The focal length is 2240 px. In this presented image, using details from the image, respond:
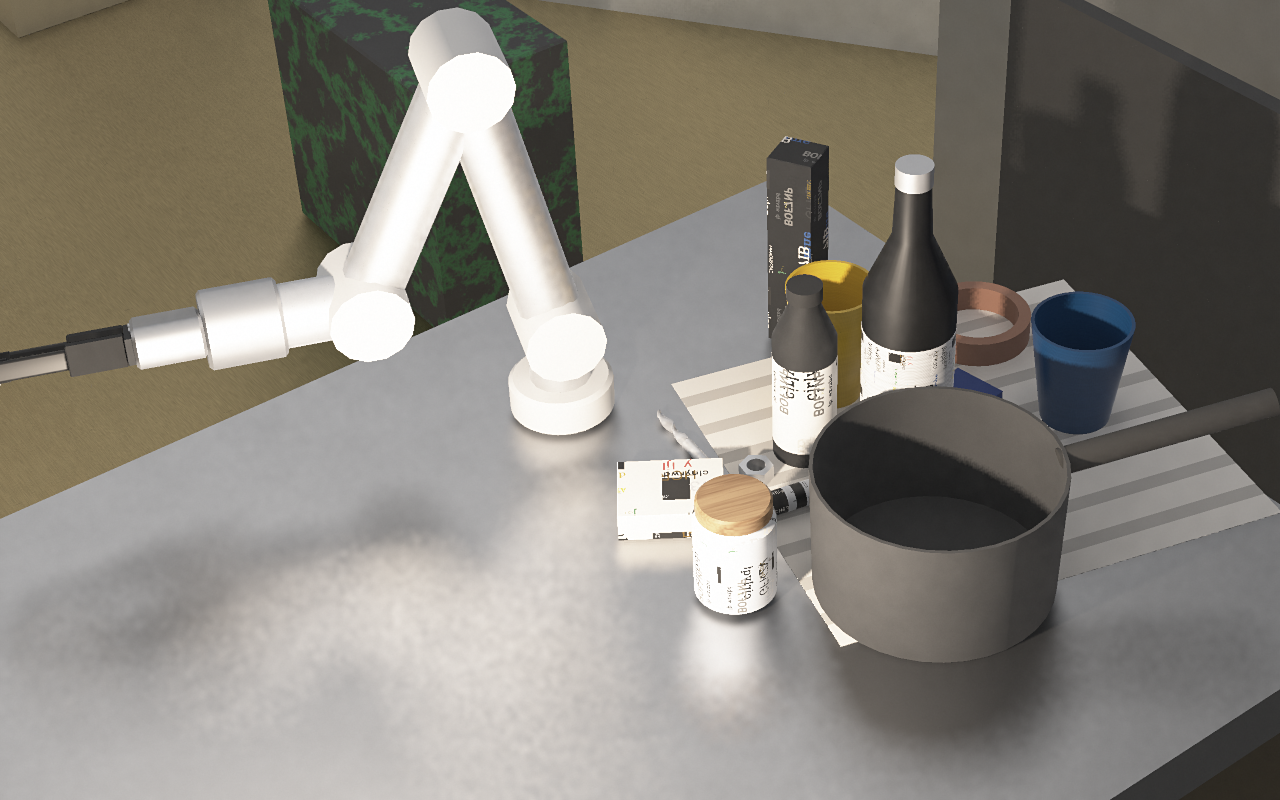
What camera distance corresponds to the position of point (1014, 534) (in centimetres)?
182.1

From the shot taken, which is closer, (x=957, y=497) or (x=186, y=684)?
(x=186, y=684)

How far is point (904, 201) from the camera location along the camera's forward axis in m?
1.72

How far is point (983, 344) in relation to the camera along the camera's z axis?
78.37 inches

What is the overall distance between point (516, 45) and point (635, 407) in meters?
1.60

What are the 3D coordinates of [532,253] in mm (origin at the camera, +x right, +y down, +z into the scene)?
(-89, -121, 1851)

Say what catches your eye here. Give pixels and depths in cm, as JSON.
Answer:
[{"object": "bottle", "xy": [802, 371], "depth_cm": 184.1}, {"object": "jar", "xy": [734, 544], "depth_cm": 171.6}]

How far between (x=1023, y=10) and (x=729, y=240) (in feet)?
1.45

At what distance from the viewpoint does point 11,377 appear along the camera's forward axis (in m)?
1.78

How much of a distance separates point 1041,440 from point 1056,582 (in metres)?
0.11

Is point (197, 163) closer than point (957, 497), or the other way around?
point (957, 497)

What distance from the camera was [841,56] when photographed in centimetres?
432.1

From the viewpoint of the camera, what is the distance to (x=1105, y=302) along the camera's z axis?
1.91 metres

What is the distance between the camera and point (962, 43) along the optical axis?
3.39m

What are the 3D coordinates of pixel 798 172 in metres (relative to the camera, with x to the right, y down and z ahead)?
(0.136, -0.195, 1.925)

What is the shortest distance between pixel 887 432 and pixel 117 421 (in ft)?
6.52

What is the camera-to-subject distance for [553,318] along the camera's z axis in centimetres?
188.2

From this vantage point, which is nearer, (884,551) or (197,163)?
(884,551)
